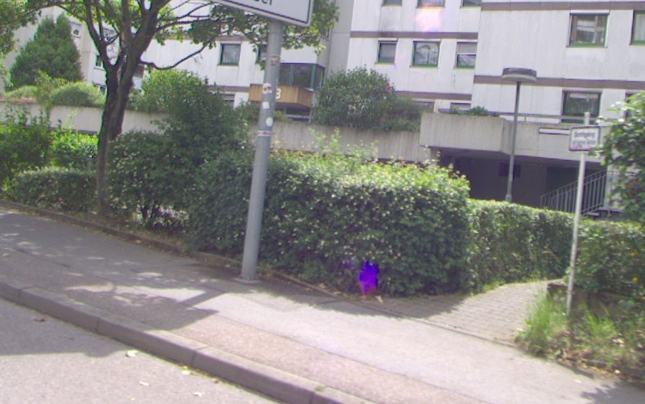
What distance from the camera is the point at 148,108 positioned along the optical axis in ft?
100

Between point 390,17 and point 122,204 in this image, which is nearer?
point 122,204

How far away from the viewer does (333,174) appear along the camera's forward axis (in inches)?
305

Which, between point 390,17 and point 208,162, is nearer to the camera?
point 208,162

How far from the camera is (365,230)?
7.45m

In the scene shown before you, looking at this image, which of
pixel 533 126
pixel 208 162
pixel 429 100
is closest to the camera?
pixel 208 162

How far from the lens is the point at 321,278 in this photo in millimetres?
7620

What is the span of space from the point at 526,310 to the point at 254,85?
29.5 m

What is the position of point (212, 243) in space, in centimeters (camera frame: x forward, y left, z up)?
(873, 132, -48)

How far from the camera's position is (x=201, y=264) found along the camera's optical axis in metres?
8.09

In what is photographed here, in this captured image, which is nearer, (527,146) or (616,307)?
(616,307)

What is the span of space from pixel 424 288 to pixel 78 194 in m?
5.97

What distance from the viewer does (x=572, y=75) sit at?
82.2 feet

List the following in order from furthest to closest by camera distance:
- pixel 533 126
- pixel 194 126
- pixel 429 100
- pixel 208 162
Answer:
1. pixel 429 100
2. pixel 533 126
3. pixel 194 126
4. pixel 208 162

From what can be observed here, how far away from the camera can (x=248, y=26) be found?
948cm

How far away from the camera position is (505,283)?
8655mm

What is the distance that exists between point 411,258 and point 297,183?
1447mm

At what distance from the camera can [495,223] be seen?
892cm

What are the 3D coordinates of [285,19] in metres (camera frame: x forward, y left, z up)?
(7.38, 0.38, 1.85)

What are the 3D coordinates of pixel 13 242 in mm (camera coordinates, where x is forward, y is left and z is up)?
(8251, 3458, -433)

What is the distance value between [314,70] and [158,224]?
26.5 meters

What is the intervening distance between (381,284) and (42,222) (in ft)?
16.7

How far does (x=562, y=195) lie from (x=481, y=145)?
2.84 m
